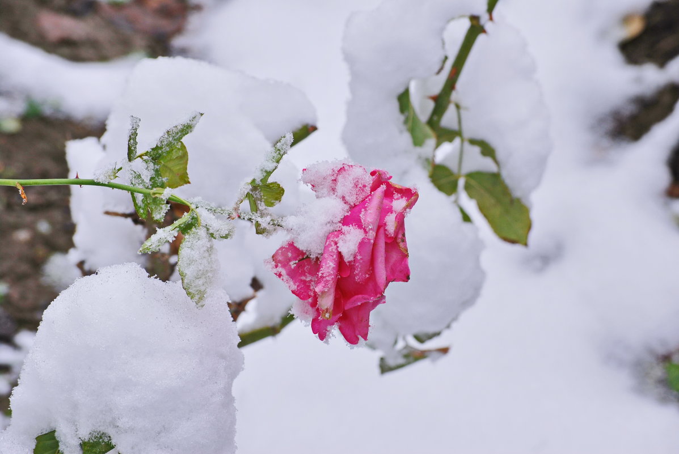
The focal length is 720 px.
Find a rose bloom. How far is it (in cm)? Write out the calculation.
Location: (351, 251)
Edges: (320, 337), (381, 170)
Span in the image = √((381 − 320)² + (337 − 170)²) = 178 px
Actual span ≈ 6.8 cm
Distance = focal length × actual span ÷ span in the image = 720 × 6.8 ÷ 178 = 27.5 cm
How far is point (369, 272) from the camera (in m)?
0.270
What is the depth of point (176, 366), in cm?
29.1
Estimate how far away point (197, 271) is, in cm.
27.2
